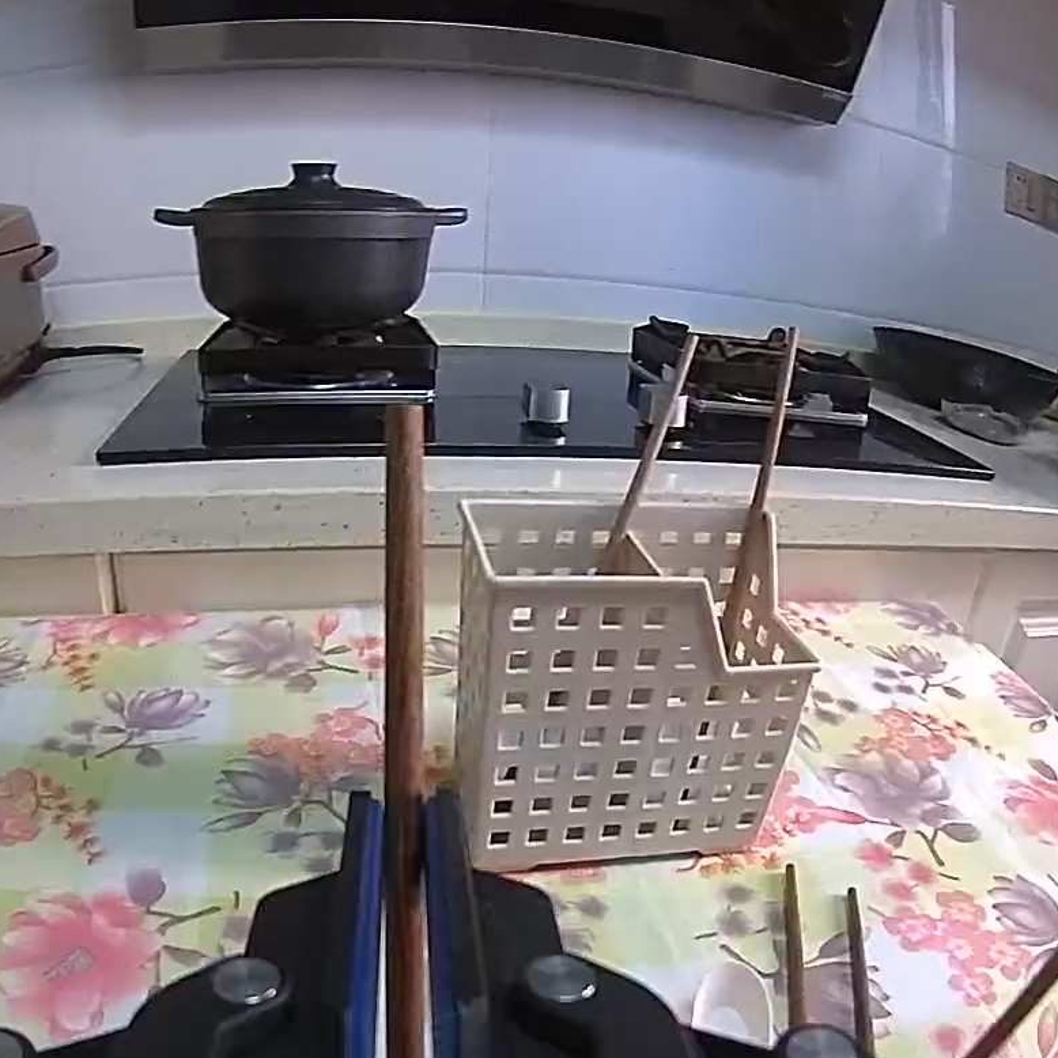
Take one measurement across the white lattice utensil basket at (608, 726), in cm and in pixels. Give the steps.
True span ≈ 16.0 cm
Edges: (634, 856), (639, 507)
Apparent span = √((639 - 634)² + (856 - 507)²) = 349 px
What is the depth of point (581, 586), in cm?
29.7
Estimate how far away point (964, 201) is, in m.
1.017
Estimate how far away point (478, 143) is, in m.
0.964
